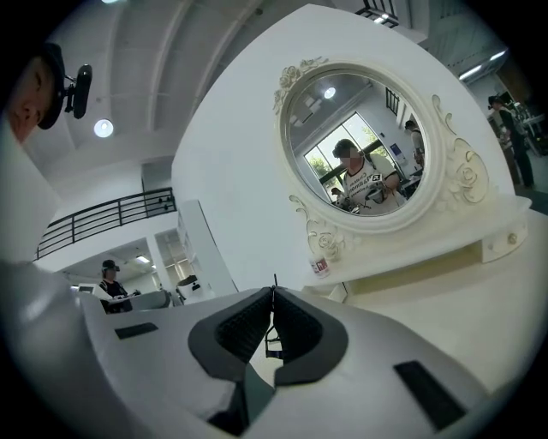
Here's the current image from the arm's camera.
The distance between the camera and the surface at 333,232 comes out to 44.4 cm.
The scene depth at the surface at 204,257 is 126.7 cm.
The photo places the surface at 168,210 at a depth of 311.7 cm.
